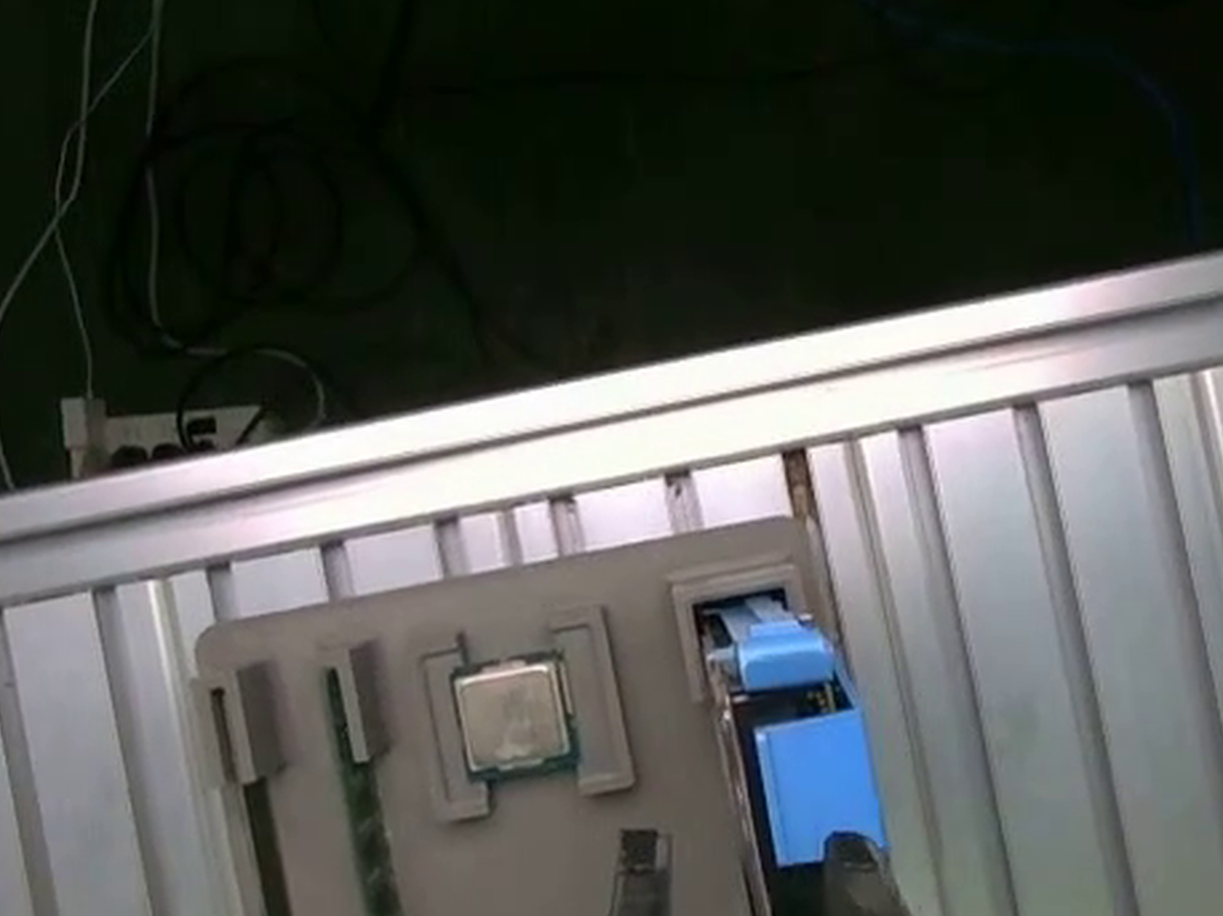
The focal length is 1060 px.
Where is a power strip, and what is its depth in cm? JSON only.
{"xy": [102, 441], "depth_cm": 116.7}
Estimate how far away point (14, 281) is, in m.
1.20
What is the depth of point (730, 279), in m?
1.18
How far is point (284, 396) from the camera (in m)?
1.19
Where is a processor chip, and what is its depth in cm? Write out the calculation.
Pixel: (516, 725)
Edge pixels: (505, 660), (524, 773)
Size in the image = sqrt((524 - 505)**2 + (773 - 660)**2) = 115 px
True size ~ 3.7 cm
Depth = focal length * true size / size in the image = 1060 * 3.7 / 115 = 34.1 cm
